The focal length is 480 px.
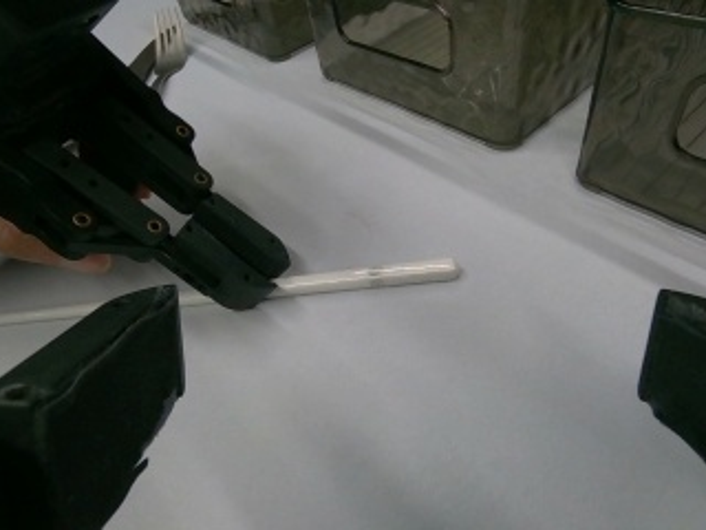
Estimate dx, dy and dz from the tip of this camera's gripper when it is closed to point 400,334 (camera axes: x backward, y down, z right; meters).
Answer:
(-0.065, 0.019, 0.007)

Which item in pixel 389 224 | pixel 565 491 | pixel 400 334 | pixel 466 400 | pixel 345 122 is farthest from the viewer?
pixel 345 122

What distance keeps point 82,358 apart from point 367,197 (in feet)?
0.58

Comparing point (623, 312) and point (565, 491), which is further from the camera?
point (623, 312)

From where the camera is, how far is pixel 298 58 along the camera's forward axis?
0.34m

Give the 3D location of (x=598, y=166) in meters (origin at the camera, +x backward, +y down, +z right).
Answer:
(-0.197, -0.041, 0.103)

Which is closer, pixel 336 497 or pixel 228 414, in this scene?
pixel 336 497

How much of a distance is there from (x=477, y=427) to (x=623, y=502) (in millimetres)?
43

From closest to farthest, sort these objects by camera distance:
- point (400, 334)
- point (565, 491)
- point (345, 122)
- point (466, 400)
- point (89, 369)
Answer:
point (89, 369) < point (565, 491) < point (466, 400) < point (400, 334) < point (345, 122)

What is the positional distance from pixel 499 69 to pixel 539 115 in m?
0.04

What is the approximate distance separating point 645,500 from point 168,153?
0.627ft

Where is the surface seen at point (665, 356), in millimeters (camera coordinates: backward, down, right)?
(-79, 15, 52)

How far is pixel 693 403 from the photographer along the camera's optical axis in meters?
0.07

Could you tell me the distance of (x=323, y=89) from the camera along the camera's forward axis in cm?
30.5

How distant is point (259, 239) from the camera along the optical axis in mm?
190

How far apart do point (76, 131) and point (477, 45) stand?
0.17 meters

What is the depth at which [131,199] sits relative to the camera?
16.6 cm

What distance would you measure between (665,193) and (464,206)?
7.8 centimetres

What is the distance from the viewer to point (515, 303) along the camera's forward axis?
6.95 inches

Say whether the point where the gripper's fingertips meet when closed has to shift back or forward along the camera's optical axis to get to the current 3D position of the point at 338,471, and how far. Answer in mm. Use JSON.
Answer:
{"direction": "forward", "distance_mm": 37}

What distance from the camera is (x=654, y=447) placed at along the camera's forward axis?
13.6cm

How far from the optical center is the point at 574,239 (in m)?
0.19

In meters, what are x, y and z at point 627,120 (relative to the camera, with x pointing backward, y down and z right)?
(-0.176, -0.054, 0.103)

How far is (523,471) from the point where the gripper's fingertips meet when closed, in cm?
7.2

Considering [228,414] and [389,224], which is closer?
[228,414]

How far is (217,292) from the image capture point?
0.18 m

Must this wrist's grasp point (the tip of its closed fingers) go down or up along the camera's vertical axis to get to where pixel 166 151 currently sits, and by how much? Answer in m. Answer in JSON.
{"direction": "up", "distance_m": 0.050}
